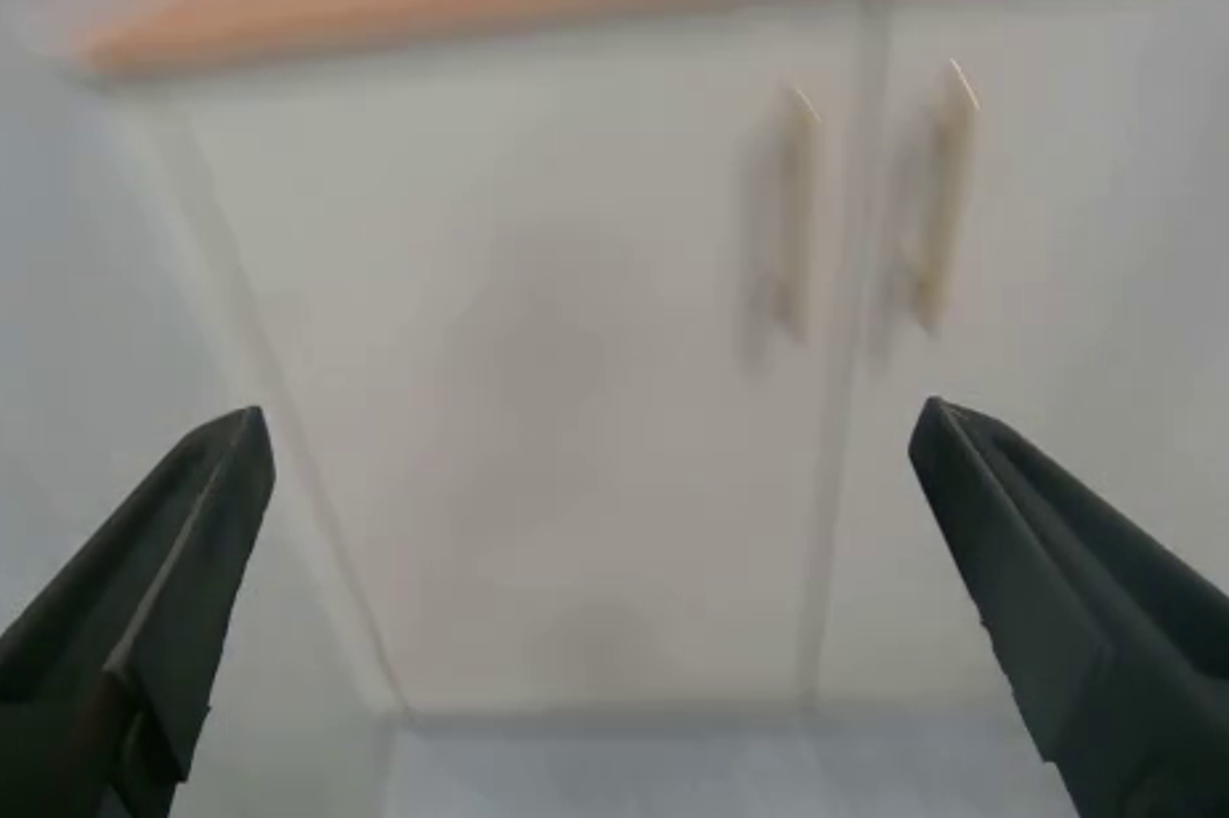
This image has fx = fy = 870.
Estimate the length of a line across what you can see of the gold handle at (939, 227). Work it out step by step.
Actual span ~ 15.0 cm
Endpoints: (924, 324), (964, 75)
Span in pixels = sqrt((964 - 924)**2 + (324 - 75)**2) = 252 px
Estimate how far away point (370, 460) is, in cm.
66.4
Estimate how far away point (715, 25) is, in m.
0.450
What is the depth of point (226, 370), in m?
0.619
